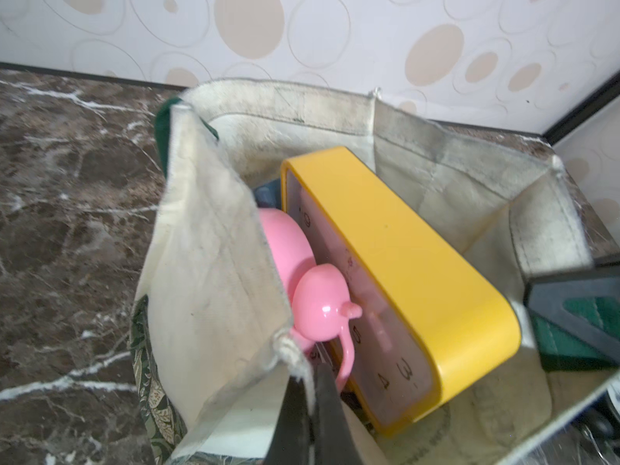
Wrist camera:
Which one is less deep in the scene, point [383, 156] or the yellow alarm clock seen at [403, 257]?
the yellow alarm clock seen at [403, 257]
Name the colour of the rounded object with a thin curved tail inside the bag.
The rounded object with the thin curved tail is pink.
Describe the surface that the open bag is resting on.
Dark brown marble-patterned surface with pale veins
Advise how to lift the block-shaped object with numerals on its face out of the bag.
Grip it firmly across its narrow sides and lift it straight up, keeping clear of the bag's fabric and the object beside it.
